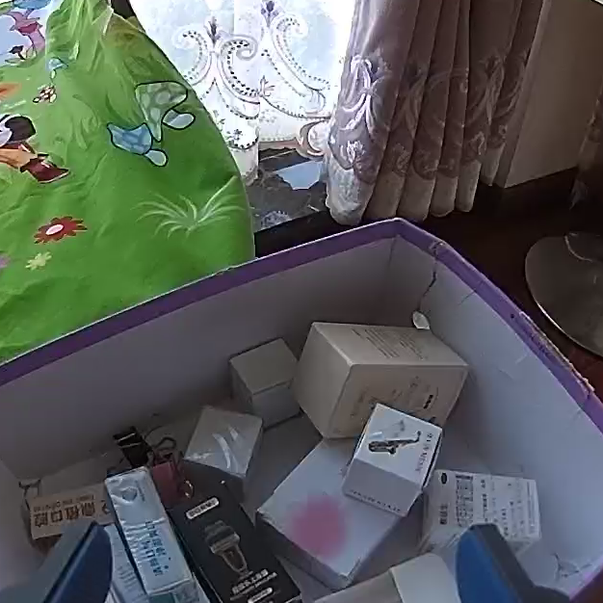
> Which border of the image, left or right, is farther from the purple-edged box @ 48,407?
right
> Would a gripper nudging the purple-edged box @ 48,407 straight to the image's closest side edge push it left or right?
left
